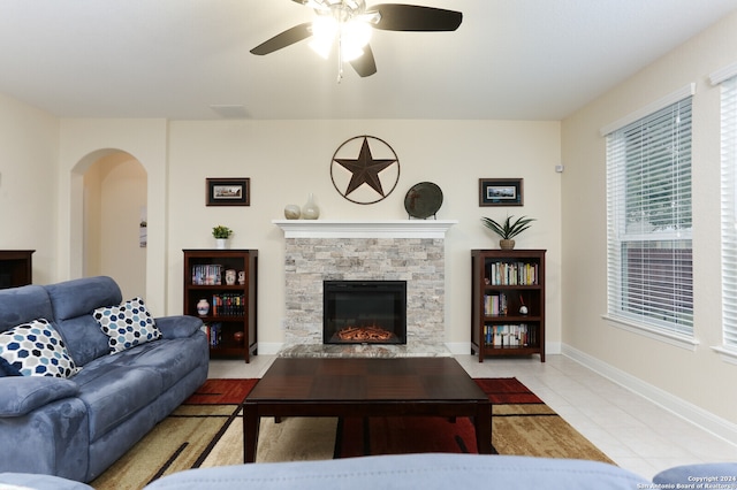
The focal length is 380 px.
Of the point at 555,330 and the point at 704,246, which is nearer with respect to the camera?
the point at 704,246

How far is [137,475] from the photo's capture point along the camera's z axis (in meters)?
2.01

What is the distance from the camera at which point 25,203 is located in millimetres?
3990

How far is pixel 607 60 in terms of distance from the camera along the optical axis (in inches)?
119

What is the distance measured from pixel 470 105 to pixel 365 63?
1.94 m

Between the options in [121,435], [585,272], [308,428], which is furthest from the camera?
[585,272]

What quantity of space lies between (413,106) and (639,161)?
2.11 m

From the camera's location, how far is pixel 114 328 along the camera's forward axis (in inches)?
114

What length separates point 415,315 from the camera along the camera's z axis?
4254mm

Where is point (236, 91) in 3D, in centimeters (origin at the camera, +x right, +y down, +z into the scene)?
(-125, -146, 365)

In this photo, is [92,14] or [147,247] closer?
[92,14]

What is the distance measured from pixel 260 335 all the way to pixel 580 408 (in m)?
3.24

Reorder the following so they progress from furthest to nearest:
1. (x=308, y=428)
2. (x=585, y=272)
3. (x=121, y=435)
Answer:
(x=585, y=272) → (x=308, y=428) → (x=121, y=435)

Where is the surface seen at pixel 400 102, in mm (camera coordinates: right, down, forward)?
(323, -1450, 3926)

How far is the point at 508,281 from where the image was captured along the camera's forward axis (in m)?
4.26

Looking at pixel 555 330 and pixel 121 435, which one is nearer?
pixel 121 435

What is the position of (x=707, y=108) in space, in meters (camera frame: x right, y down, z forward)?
(2.28, -0.92, 2.59)

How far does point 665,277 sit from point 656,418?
1048mm

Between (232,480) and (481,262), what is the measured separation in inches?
153

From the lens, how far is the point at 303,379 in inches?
90.2

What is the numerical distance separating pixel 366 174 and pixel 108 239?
3855 mm

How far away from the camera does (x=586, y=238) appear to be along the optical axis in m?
3.99

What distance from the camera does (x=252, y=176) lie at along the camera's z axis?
4.50 m
